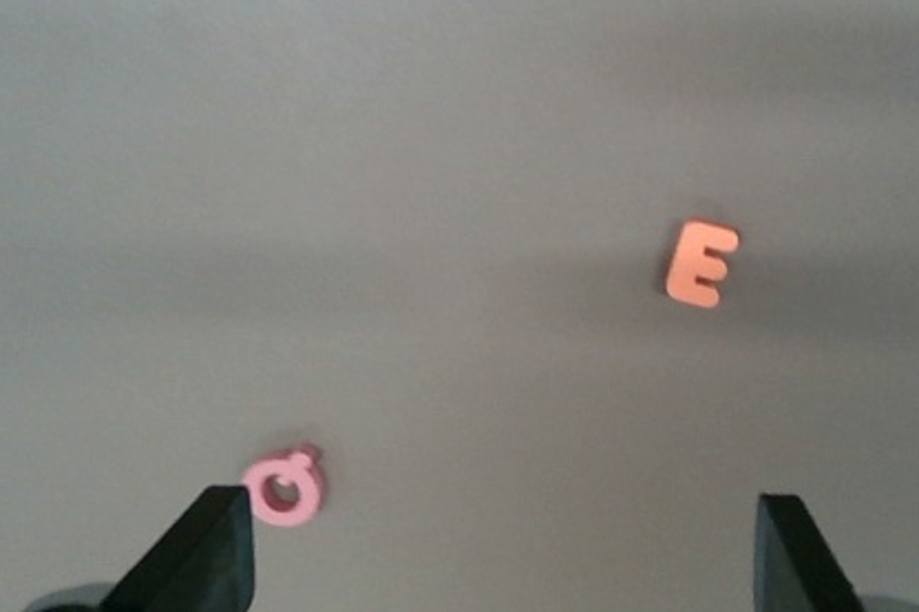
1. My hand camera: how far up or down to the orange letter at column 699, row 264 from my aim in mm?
Up 28 mm.
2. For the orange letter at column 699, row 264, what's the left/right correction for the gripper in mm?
Right 63 mm.
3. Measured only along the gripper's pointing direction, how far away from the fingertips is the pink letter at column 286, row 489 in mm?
199 mm.
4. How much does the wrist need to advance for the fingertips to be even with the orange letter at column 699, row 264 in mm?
163 mm.
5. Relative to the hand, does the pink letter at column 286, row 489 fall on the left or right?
Left.
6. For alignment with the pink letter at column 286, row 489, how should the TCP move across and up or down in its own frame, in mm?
Left 108 mm, down 76 mm.
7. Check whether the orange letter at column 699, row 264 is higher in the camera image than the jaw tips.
Yes.
